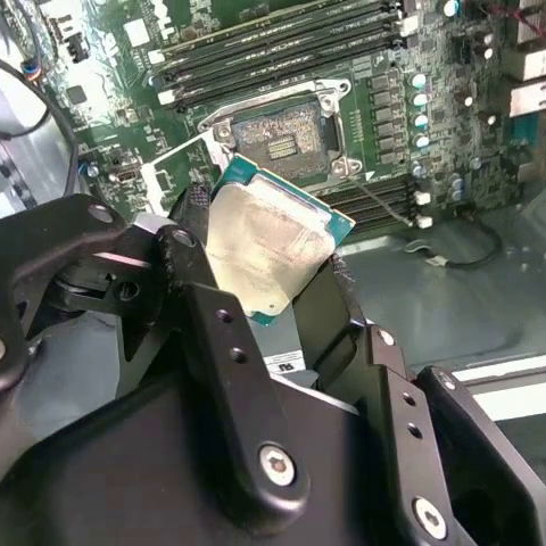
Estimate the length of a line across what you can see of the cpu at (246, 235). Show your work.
Physical size ≈ 4.0 cm
Edge pixels: (209, 213), (313, 275)
Size in pixels = sqrt((313 - 209)^2 + (275 - 213)^2) = 121 px
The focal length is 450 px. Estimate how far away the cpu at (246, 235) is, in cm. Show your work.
Depth = focal length * physical size / size in pixels = 450 * 4.0 / 121 = 14.9 cm
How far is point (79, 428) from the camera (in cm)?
6.2
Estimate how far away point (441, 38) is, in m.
0.271
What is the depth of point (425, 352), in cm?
25.2
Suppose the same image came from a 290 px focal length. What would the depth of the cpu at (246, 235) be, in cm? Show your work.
Depth = focal length * physical size / size in pixels = 290 * 4.0 / 121 = 9.6 cm
